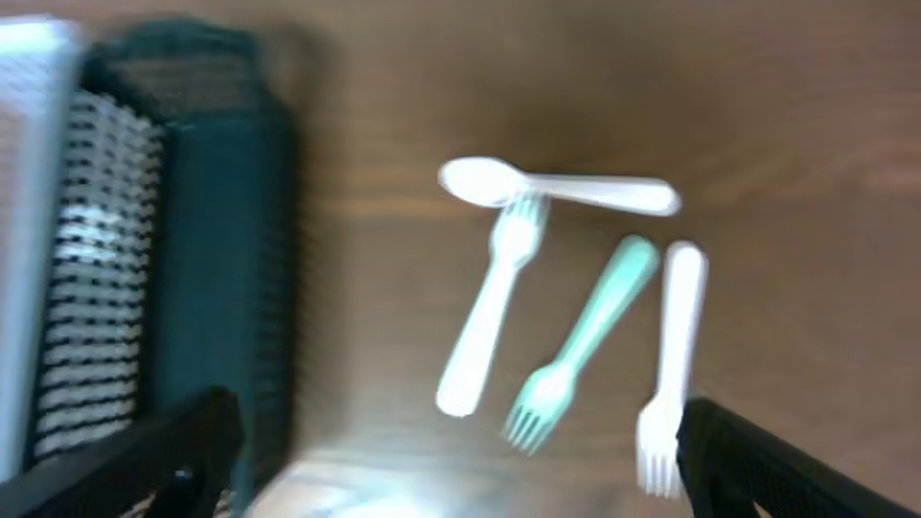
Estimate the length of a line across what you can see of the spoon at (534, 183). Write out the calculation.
Actual size ≈ 16.7 cm
Edge pixels: (439, 179), (674, 191)
Size in pixels = sqrt((674 - 439)^2 + (191 - 179)^2) = 235 px
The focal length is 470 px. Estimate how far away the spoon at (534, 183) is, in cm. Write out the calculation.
Depth = focal length * actual size / size in pixels = 470 * 16.7 / 235 = 33.4 cm
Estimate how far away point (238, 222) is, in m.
0.34
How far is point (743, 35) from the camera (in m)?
0.34
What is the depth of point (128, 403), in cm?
31.0
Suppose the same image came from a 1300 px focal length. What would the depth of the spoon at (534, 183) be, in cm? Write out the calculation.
Depth = focal length * actual size / size in pixels = 1300 * 16.7 / 235 = 92.4 cm
